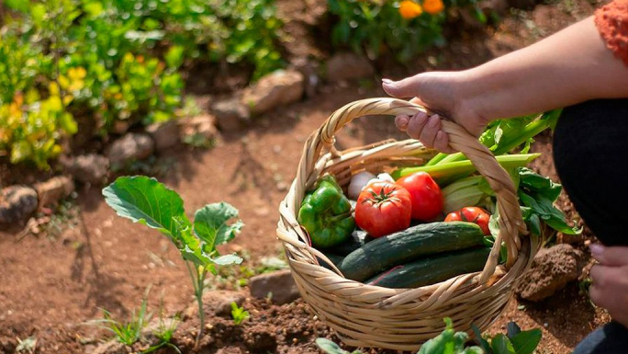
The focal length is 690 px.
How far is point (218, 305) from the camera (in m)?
2.896
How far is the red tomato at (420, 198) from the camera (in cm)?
253.1
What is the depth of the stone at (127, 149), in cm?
377.5
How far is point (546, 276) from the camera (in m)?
2.705
